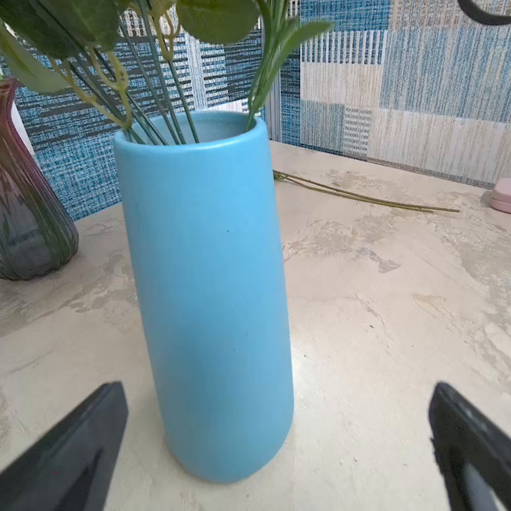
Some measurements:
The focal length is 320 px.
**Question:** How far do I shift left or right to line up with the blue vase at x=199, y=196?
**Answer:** Left by 1.2 in.

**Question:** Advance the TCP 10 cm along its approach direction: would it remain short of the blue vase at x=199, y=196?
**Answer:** Nope.

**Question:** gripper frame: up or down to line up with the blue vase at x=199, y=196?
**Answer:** Up.

